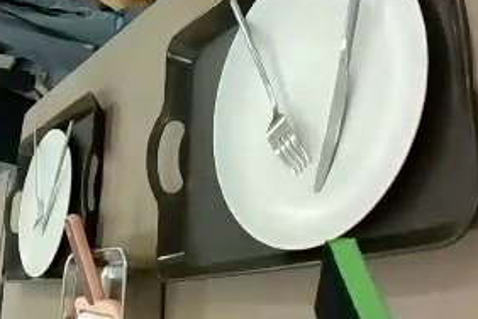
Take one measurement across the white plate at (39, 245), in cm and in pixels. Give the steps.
Physical size ≈ 25.4 cm
Edge pixels: (34, 276), (55, 130)
Size in the image = √((55 - 34)² + (276 - 130)²) = 148 px
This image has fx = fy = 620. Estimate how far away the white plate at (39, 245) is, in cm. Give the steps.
Distance = focal length × physical size / size in the image = 620 × 25.4 / 148 = 106.4 cm
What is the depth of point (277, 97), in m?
0.544
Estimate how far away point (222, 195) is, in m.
0.609
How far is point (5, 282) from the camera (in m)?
1.137
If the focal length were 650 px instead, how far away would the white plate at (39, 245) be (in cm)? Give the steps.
Distance = focal length × physical size / size in the image = 650 × 25.4 / 148 = 111.6 cm
